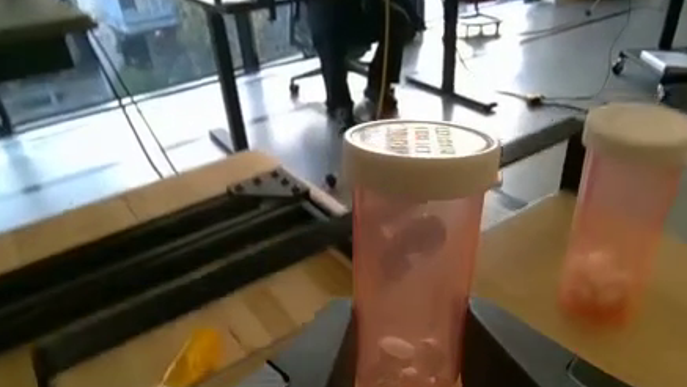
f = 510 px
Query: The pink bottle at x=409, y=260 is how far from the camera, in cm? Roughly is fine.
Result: 9 centimeters
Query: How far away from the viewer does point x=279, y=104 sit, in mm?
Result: 3230 millimeters
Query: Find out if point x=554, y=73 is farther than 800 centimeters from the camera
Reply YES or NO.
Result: NO
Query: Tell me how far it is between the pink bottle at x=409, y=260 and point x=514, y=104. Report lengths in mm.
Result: 3008 millimeters
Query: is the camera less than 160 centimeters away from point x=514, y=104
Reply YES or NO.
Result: NO
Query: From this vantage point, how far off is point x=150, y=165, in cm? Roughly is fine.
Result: 260 centimeters
